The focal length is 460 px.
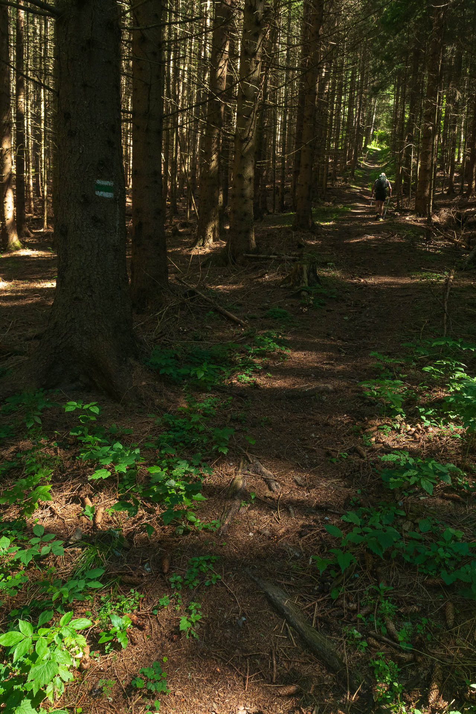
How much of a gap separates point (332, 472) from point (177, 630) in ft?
5.73

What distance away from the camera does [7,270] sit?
11812 mm

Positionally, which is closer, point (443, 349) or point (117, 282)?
point (117, 282)

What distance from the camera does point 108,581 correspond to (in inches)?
108

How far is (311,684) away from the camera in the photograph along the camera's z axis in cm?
233

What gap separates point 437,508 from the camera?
3.17 metres

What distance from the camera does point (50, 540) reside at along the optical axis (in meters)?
2.75

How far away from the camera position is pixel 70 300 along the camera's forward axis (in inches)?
167

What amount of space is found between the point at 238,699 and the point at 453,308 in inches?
239

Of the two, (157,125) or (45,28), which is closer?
(157,125)

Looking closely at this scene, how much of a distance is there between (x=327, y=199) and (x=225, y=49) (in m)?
11.9

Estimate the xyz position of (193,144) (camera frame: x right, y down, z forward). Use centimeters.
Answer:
(-204, -986, 2111)

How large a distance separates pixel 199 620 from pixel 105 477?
44.1 inches

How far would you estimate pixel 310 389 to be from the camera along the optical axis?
5.00 m

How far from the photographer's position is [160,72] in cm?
688

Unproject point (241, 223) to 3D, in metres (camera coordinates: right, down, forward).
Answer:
(0.07, -2.80, 9.57)

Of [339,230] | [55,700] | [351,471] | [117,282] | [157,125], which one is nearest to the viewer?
[55,700]

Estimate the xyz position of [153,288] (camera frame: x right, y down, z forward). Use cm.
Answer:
(-129, -105, 693)

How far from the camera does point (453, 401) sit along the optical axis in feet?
13.0

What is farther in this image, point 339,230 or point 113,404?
point 339,230

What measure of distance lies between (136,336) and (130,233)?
12.6 metres

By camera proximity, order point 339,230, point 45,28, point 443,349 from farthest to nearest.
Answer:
point 45,28, point 339,230, point 443,349

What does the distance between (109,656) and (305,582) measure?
47.2 inches
